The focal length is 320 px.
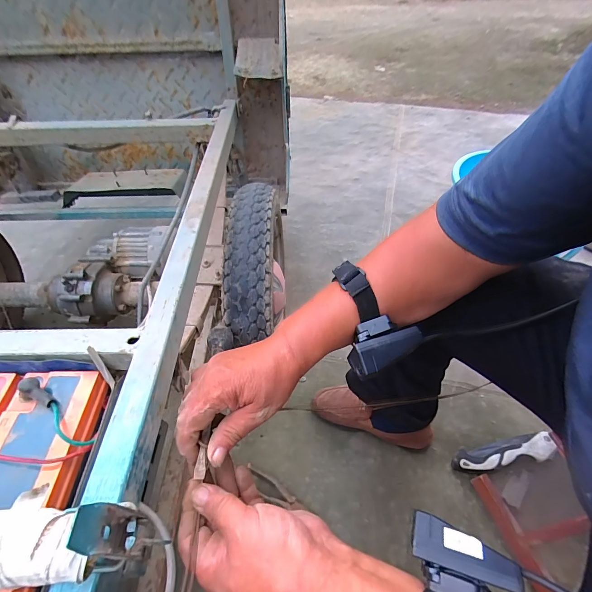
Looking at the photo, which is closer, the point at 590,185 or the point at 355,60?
the point at 590,185

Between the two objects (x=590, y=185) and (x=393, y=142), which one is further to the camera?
(x=393, y=142)

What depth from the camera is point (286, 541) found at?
0.23 meters

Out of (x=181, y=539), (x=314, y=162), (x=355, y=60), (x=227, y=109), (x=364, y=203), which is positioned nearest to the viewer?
(x=181, y=539)

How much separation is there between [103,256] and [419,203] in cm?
109.5

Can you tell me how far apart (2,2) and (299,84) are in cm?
198.1

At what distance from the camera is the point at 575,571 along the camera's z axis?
0.55 meters

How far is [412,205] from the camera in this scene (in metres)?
1.23

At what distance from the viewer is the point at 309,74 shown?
7.347 feet

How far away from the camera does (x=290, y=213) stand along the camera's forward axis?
1222mm

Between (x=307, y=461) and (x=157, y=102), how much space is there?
3.018ft

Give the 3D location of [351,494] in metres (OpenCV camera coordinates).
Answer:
(0.112, 0.397, 0.634)

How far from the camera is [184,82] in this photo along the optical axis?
75.3 centimetres

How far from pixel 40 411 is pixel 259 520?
8.67 inches

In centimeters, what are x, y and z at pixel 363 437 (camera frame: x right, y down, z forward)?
(14.9, 31.1, 69.7)

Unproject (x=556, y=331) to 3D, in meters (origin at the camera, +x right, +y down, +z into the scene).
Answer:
(0.271, 0.037, 0.330)

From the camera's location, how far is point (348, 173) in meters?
1.43

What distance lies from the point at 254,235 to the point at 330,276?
23.35 inches

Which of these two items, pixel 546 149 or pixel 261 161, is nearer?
pixel 546 149

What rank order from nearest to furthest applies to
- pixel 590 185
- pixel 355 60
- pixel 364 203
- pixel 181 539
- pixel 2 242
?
pixel 590 185, pixel 181 539, pixel 2 242, pixel 364 203, pixel 355 60

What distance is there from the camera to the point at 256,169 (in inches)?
36.28

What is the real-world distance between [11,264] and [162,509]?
32.43 inches

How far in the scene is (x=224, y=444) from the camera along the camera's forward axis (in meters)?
0.28
